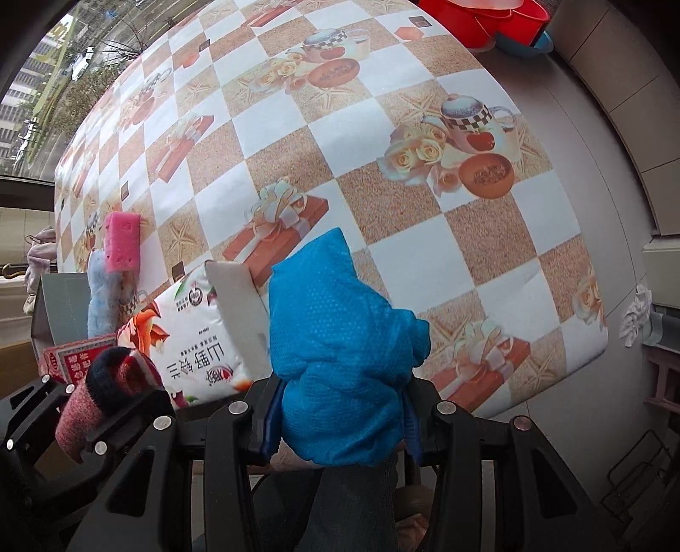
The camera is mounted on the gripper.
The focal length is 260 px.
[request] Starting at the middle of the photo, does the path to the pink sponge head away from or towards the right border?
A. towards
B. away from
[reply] B
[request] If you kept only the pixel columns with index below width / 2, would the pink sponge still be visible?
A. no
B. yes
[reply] B
